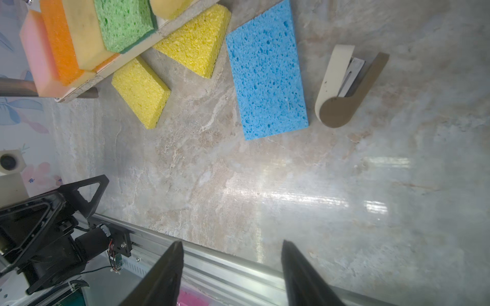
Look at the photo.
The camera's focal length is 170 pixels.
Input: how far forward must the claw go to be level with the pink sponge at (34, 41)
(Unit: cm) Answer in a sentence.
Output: To be level with the pink sponge at (34, 41), the gripper must still advance 24.4 cm.
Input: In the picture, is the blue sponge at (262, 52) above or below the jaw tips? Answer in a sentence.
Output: In the picture, the blue sponge at (262, 52) is above the jaw tips.
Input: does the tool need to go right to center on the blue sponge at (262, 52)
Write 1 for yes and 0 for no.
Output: 1
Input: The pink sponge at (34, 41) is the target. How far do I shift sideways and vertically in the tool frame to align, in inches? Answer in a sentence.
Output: The sideways and vertical offset from the gripper's axis to the pink sponge at (34, 41) is 12.3 in to the left and 4.5 in up.
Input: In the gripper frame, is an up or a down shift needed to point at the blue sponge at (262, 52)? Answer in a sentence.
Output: In the gripper frame, pointing straight at the blue sponge at (262, 52) requires the gripper to move up.
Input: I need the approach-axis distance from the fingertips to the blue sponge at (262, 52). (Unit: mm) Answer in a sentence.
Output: The approach depth from the fingertips to the blue sponge at (262, 52) is about 154 mm.
